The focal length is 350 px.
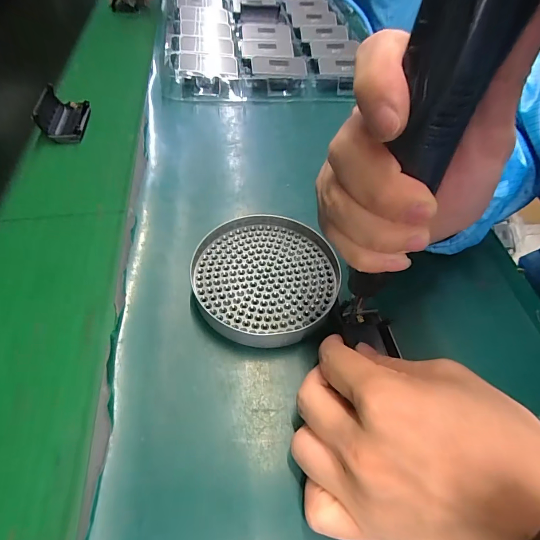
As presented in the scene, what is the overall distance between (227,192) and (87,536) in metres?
0.283

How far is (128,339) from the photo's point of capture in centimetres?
24.1

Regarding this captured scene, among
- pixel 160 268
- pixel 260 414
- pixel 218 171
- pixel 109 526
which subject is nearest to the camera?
pixel 109 526

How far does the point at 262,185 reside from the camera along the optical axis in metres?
0.362

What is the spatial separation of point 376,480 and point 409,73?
0.172 metres

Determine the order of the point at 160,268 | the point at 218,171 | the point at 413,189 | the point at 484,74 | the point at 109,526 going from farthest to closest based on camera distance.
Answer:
the point at 218,171 > the point at 160,268 > the point at 109,526 > the point at 413,189 > the point at 484,74

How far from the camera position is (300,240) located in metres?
0.301

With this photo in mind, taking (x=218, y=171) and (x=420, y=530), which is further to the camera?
(x=218, y=171)

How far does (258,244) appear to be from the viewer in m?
0.296

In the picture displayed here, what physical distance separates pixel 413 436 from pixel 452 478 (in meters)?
0.022

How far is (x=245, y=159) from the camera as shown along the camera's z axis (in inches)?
15.25

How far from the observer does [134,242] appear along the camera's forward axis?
0.293 m

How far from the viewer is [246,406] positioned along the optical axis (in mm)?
225

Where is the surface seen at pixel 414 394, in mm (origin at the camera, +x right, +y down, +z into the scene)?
(66, 57, 158)

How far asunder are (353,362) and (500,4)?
0.156m

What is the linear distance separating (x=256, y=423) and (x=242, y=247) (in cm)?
13.8

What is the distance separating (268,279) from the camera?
0.896 ft

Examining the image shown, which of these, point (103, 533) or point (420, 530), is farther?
point (103, 533)

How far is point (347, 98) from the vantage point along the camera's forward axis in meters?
0.475

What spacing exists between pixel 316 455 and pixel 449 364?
89 millimetres

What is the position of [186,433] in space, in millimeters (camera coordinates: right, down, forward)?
(-52, 102, 212)

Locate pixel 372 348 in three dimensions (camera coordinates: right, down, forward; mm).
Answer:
(70, 54, 238)

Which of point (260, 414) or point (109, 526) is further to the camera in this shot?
point (260, 414)
